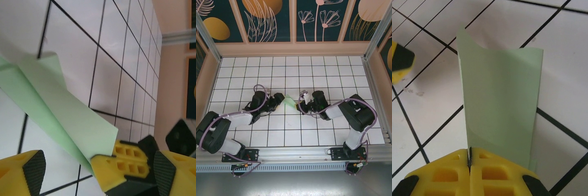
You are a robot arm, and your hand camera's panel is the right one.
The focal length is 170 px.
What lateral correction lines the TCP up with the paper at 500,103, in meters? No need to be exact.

The horizontal offset in the image from the tool tip to the paper at 500,103 is 0.03 meters right.

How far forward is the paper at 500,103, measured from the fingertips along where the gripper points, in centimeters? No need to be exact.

The forward offset of the paper at 500,103 from the gripper's fingertips along the tool axis is 6 centimeters.

